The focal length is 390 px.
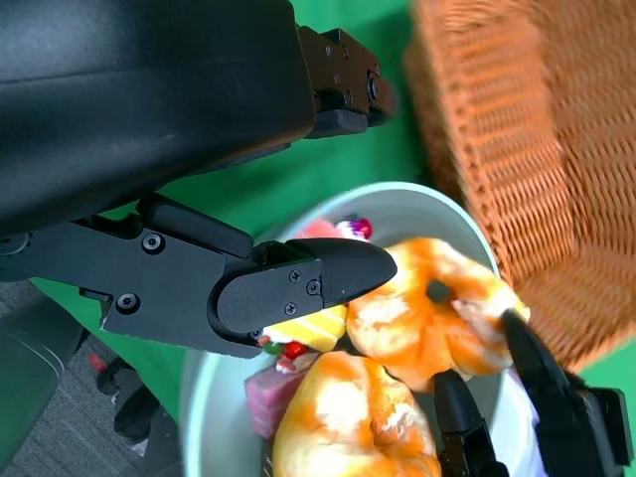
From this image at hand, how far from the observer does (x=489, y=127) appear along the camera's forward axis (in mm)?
330

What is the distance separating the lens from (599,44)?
0.326 m

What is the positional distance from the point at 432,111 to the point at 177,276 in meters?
0.242

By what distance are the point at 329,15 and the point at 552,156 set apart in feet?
0.805

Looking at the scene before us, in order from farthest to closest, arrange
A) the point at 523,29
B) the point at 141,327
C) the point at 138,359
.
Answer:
1. the point at 523,29
2. the point at 138,359
3. the point at 141,327

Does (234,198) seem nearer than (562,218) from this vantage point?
Yes

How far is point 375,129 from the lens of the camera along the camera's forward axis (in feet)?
0.960

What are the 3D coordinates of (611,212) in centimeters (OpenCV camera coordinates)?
(26.6, -2.5, 35.7)

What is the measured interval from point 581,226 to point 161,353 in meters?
0.390

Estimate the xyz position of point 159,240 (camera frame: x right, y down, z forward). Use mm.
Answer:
(-43, 0, 100)

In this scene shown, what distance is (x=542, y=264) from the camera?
0.373 meters

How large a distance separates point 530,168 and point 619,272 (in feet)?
0.416

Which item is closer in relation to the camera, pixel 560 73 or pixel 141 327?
pixel 141 327

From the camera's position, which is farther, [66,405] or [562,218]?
[66,405]

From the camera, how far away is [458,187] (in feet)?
0.934

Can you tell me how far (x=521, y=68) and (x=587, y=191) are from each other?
0.435ft

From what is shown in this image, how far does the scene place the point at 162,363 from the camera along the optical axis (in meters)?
0.248

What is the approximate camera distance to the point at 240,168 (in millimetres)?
253

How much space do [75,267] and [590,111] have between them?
0.410 metres

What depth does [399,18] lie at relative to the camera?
29.3cm

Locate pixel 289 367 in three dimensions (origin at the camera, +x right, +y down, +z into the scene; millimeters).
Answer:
(-21, 76, 232)

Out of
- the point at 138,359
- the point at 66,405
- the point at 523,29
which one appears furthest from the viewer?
the point at 66,405

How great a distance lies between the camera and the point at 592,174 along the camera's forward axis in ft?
1.175
